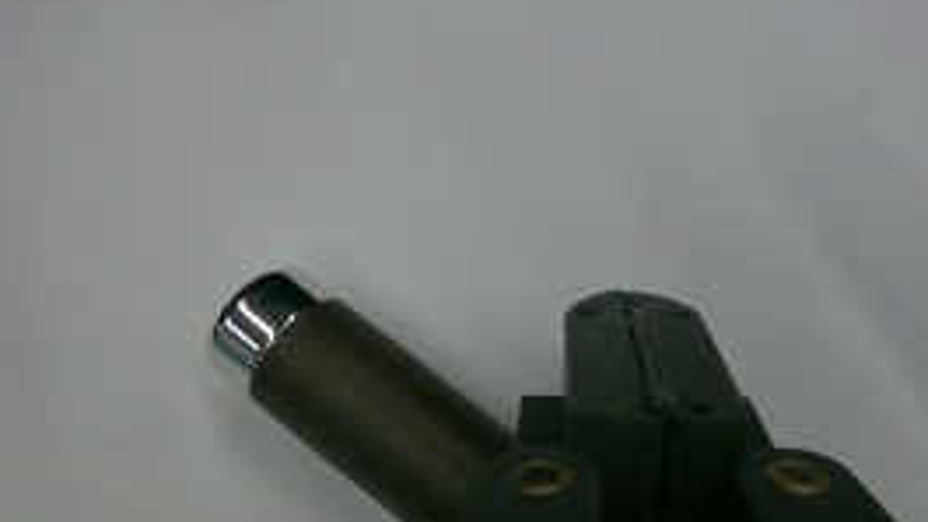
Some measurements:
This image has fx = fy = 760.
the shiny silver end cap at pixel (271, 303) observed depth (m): 0.113
